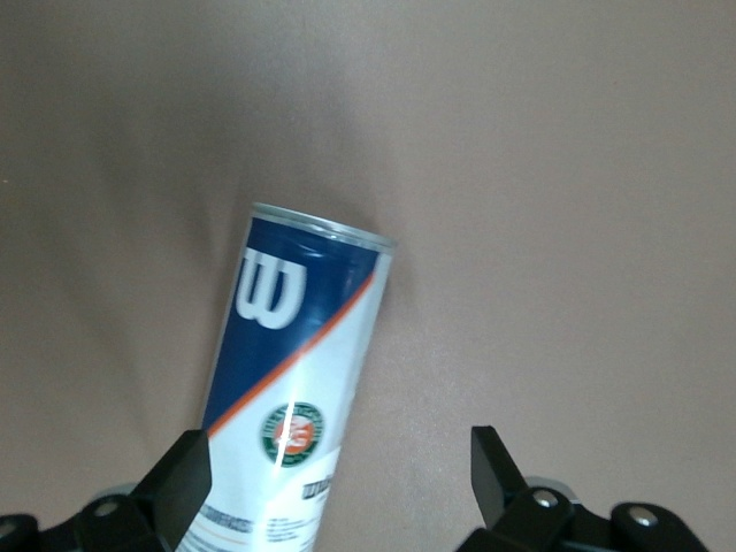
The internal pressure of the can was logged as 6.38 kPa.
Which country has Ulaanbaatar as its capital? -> Mongolia
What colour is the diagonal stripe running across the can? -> The diagonal stripe is orange.
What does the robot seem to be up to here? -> Reaching to grasp a can
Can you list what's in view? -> A tube-shaped can, two black gripper fingers, a plain greyish-beige surface
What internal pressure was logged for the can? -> The can's internal pressure was logged as 6.38 kPa.
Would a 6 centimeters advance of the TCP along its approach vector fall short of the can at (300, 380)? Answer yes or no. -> No.
